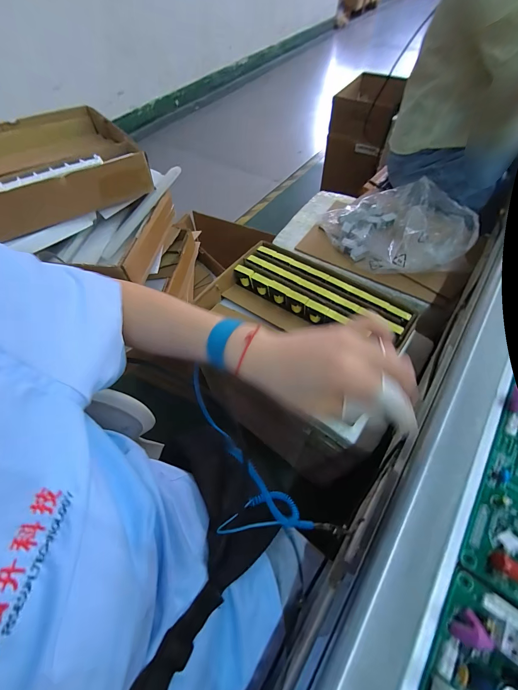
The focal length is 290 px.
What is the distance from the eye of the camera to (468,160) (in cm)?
78.0

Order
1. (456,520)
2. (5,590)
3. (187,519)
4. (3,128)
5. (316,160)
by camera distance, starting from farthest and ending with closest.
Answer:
1. (316,160)
2. (3,128)
3. (187,519)
4. (456,520)
5. (5,590)

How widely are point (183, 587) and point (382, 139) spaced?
5.939 feet

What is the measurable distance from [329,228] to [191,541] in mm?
719

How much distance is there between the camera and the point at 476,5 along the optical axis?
63.1 cm

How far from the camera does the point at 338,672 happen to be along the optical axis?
0.599 feet

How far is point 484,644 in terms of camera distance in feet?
0.567

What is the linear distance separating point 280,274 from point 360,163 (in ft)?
4.518

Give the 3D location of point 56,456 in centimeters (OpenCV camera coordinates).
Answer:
(-11.0, 6.0, 15.9)

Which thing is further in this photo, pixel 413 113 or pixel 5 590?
pixel 413 113

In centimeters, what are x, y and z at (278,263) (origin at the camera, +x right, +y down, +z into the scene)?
(4.1, -17.5, 62.3)

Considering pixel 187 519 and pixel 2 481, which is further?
pixel 187 519

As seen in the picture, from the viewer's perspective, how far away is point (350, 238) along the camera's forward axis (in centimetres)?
71.1

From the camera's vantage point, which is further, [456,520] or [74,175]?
[74,175]

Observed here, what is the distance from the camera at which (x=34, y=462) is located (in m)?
0.148

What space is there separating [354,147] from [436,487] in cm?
175.0

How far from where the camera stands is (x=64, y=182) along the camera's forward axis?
451 mm

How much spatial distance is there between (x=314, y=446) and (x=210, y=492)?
1.039 feet

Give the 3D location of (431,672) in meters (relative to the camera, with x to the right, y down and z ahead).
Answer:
(0.109, 0.206, 0.183)

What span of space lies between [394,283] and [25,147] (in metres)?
0.815

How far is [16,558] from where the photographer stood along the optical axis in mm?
134

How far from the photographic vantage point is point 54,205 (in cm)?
46.9

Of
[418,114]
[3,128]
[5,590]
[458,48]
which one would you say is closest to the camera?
[5,590]
